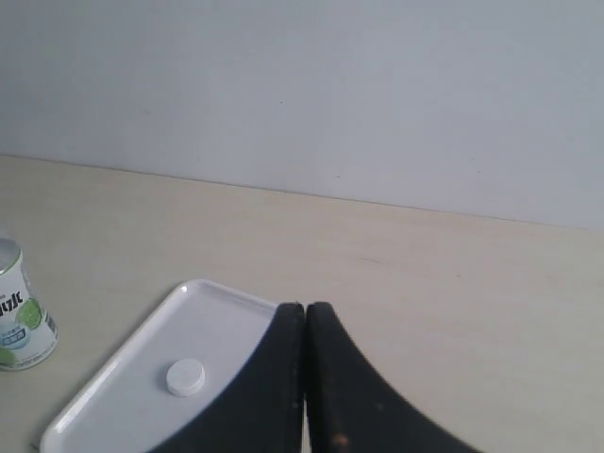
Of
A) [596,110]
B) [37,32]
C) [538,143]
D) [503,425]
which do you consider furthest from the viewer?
[37,32]

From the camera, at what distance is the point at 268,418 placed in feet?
0.23

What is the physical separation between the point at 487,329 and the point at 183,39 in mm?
572

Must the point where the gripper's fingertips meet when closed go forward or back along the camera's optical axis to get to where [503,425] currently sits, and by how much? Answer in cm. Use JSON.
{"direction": "forward", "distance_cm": 35.4}

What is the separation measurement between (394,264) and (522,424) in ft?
0.82

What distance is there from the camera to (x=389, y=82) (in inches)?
25.46

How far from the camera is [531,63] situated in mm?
588

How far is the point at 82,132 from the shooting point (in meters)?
0.84

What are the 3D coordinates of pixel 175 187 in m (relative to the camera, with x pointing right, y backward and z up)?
(-0.223, -0.832, 0.037)

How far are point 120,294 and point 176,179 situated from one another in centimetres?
28.2

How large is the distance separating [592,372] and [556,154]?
0.29 meters

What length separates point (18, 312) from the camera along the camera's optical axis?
49.5 cm

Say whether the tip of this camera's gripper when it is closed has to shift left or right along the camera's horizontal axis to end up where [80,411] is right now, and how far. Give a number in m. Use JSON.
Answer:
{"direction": "left", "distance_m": 0.230}

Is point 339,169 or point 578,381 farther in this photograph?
point 339,169

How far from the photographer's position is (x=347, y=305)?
60.3 centimetres

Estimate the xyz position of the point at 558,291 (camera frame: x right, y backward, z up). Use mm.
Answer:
(340, -619, -109)

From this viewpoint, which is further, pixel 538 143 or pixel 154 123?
pixel 154 123

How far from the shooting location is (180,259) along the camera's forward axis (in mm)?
679

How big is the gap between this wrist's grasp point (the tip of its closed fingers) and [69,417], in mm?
468

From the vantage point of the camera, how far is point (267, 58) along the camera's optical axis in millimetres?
670

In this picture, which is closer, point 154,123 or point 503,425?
point 503,425

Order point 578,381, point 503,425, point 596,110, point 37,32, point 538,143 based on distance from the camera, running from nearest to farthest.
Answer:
point 503,425 → point 578,381 → point 596,110 → point 538,143 → point 37,32

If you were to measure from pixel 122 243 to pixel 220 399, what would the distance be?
68.3 centimetres

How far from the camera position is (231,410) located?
7.2 centimetres

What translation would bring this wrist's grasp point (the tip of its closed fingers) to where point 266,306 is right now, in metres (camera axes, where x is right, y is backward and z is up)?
(-0.044, -0.473, -0.091)

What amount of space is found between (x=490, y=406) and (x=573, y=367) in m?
0.12

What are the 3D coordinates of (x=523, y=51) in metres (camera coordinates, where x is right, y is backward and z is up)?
(0.276, -0.581, 0.194)
